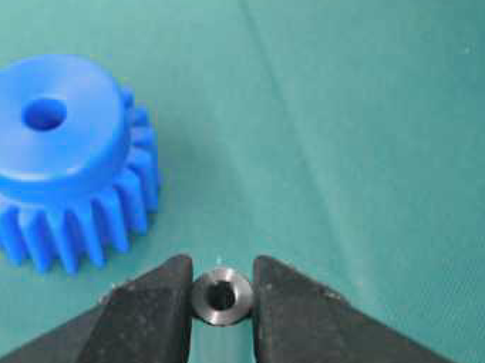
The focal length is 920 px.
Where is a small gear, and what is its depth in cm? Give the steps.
Pixel: (57, 175)
Edges: (9, 66), (105, 252)
Apparent size = sqrt((105 - 9)**2 + (252 - 66)**2) = 209 px
Physical size ~ 6.7 cm
Depth = focal length * physical size / apparent size = 920 * 6.7 / 209 = 29.5 cm
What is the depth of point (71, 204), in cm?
28.4
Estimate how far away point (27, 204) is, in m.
0.28
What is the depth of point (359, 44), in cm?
35.2
